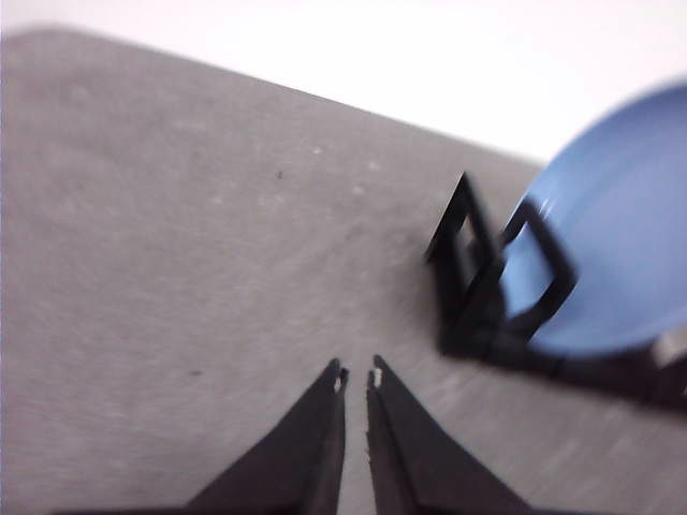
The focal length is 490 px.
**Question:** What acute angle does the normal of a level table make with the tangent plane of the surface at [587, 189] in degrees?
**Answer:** 21

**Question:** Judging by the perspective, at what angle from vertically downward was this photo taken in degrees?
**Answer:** 56

